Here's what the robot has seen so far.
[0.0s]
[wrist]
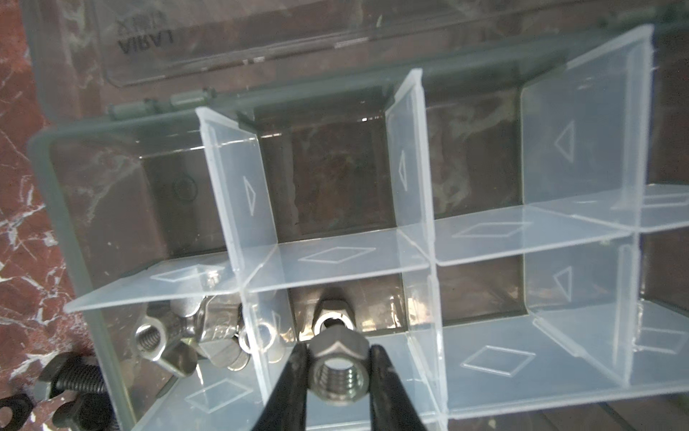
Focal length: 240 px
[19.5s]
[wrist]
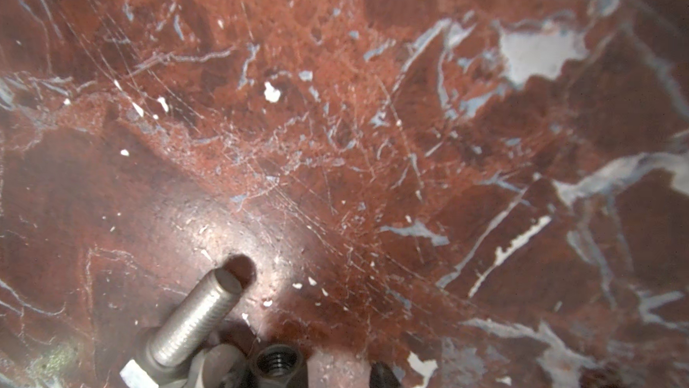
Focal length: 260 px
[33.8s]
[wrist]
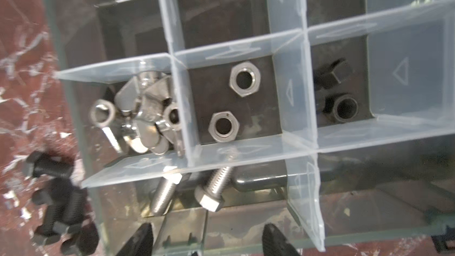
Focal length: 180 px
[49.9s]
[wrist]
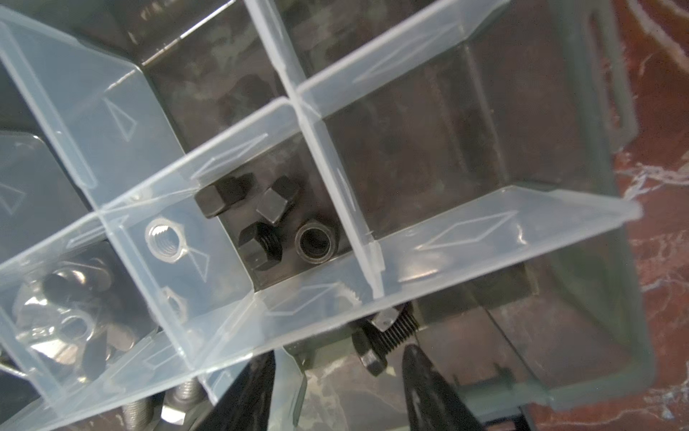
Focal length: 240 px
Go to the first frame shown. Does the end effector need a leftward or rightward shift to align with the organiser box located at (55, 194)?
Left
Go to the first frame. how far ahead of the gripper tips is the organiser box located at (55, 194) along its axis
About 29 millimeters
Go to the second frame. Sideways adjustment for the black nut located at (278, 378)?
10 millimeters to the left
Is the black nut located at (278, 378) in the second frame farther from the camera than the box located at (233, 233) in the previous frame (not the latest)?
Nope
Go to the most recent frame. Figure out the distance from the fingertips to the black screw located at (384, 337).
About 40 millimeters
